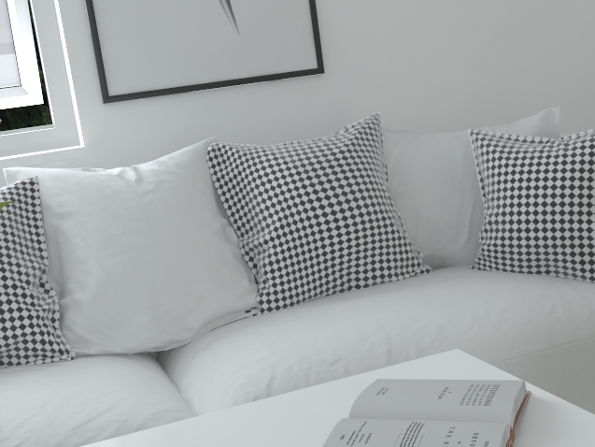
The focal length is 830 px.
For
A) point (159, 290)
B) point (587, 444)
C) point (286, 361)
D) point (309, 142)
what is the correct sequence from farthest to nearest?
point (309, 142)
point (159, 290)
point (286, 361)
point (587, 444)

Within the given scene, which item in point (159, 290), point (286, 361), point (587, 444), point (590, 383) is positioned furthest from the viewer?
point (159, 290)

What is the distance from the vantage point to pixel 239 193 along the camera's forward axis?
223 centimetres

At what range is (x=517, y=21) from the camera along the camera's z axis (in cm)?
296

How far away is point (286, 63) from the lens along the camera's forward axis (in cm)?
268

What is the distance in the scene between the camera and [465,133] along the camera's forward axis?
7.95 ft

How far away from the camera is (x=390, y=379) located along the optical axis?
1288 mm

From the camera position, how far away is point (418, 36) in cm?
283

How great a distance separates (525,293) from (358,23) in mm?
1179

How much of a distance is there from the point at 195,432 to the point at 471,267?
1.20 metres

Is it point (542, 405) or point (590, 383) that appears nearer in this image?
point (542, 405)

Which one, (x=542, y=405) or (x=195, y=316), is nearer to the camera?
(x=542, y=405)

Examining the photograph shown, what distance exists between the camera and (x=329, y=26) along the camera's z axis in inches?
107

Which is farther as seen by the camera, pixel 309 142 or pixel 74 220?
pixel 309 142

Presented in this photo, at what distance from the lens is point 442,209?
2.33 m

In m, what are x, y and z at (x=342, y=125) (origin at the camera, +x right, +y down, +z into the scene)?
(0.15, -0.33, 2.77)

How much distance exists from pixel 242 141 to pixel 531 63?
112 centimetres

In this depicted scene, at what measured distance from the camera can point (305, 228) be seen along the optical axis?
2.13 metres

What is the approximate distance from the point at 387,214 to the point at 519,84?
1.06 metres

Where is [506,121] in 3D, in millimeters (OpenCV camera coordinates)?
(751, -367, 2985)

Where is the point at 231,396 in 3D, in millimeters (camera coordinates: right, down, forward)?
(-135, 353, 1681)

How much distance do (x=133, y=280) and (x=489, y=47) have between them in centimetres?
161

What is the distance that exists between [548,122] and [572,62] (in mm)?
845
